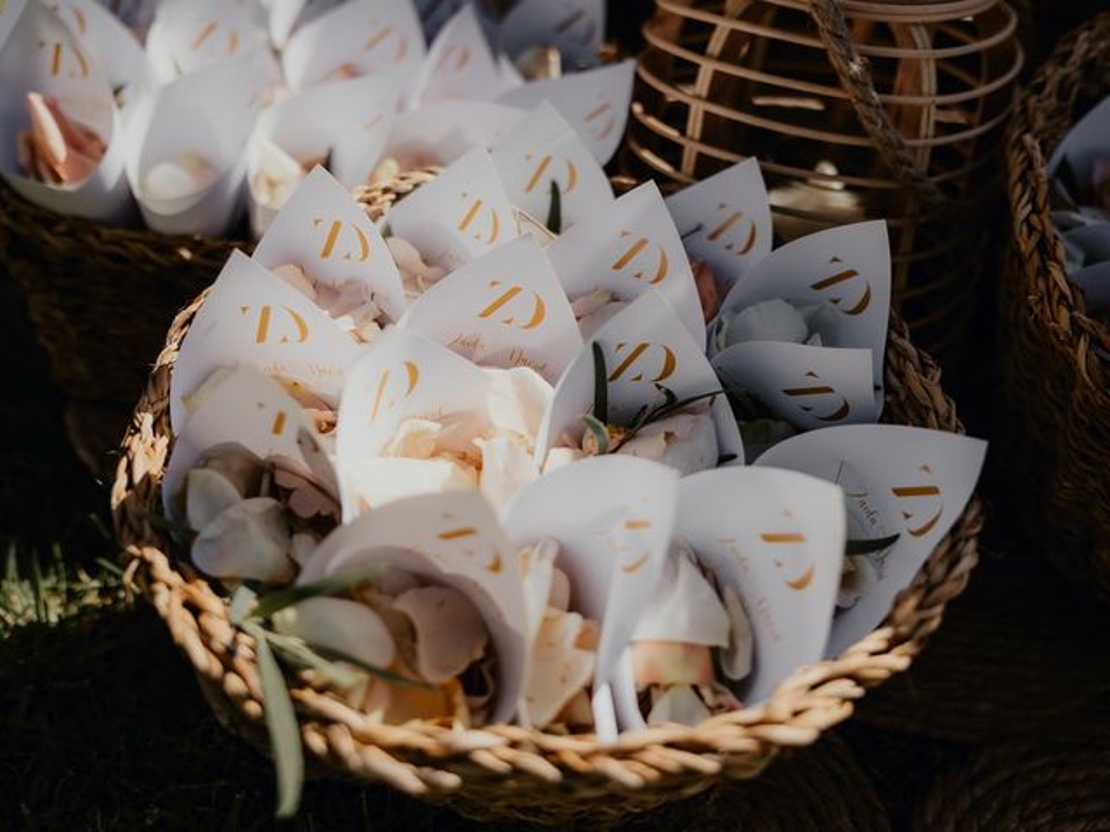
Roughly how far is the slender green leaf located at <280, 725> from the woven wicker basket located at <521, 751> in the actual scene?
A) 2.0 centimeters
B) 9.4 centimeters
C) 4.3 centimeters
B) 9.4 centimeters
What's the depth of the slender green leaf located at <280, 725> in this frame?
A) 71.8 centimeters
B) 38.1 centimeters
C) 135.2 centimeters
A) 71.8 centimeters
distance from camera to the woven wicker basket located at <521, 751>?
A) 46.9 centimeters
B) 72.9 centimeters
B) 72.9 centimeters
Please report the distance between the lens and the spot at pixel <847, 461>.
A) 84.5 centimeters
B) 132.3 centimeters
A) 84.5 centimeters
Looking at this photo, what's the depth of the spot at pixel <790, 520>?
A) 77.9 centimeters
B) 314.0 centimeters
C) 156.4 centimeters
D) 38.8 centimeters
A) 77.9 centimeters
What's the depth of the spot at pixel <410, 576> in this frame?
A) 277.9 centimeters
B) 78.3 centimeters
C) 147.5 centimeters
B) 78.3 centimeters
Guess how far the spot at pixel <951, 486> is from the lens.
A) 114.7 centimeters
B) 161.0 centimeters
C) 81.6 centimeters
C) 81.6 centimeters
